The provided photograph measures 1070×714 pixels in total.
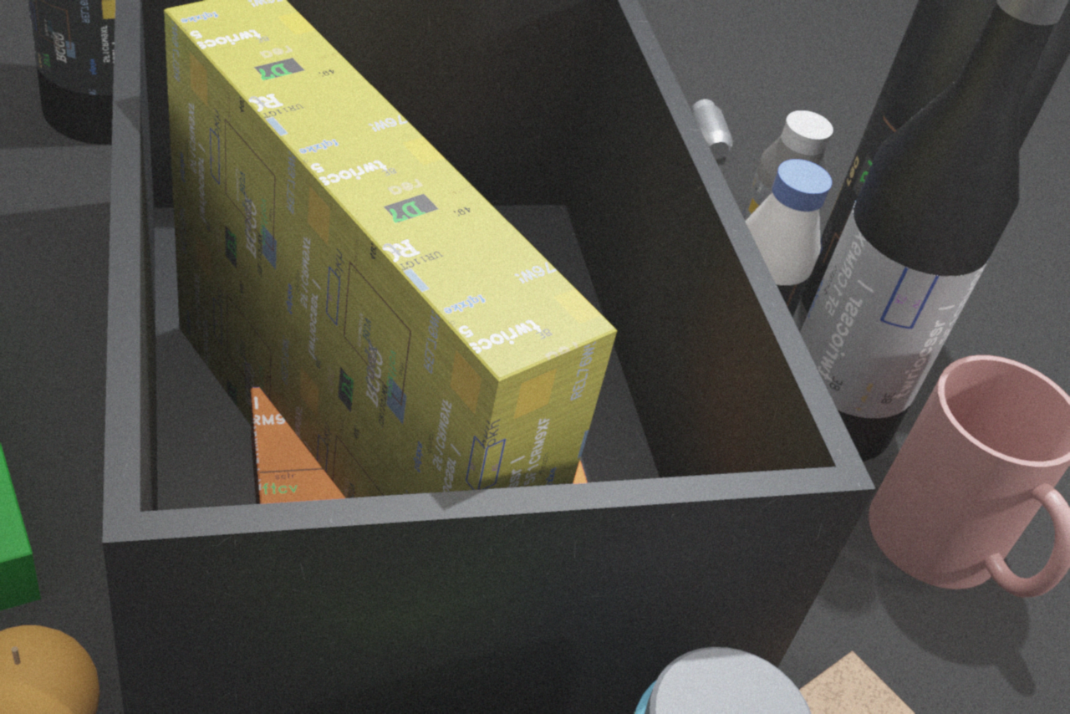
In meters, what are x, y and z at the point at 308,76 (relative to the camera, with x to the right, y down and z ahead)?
(-0.104, -0.128, 0.589)

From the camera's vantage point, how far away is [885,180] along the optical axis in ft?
2.15

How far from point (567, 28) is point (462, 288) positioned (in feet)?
1.12

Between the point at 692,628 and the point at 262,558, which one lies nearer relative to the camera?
the point at 262,558

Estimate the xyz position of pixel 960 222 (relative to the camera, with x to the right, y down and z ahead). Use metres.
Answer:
(0.212, -0.067, 0.643)

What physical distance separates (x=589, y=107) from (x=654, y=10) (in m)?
0.32

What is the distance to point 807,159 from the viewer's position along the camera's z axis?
830mm

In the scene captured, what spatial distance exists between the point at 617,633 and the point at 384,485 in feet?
0.41

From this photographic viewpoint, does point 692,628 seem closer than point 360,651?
No

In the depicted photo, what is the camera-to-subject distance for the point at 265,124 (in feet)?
1.84

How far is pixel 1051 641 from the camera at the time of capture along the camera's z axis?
0.70 metres

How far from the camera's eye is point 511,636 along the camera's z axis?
0.55 m

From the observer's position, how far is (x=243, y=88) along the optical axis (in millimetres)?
575

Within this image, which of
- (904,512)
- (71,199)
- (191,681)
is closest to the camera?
(191,681)

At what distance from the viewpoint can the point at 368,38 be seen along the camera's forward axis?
77.2cm

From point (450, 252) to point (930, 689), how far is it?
0.35 meters

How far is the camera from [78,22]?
0.80m

